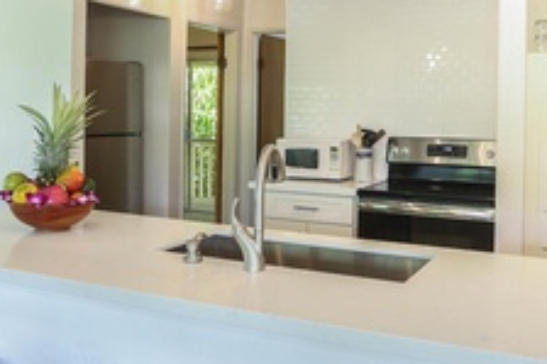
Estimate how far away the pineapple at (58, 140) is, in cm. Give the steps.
Opposite edges: (52, 84), (52, 184)
Physical size: about 35.1 cm
Apparent size = 184 - 84 = 100 px
Focal length: about 650 px
Distance = focal length * physical size / apparent size = 650 * 35.1 / 100 = 228.2 cm
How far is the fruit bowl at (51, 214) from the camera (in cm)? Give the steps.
Opposite edges: (9, 208), (94, 207)
Physical size: about 28.4 cm
Apparent size = sqrt((94 - 9)^2 + (208 - 207)^2) = 85 px
Distance = focal length * physical size / apparent size = 650 * 28.4 / 85 = 217.2 cm
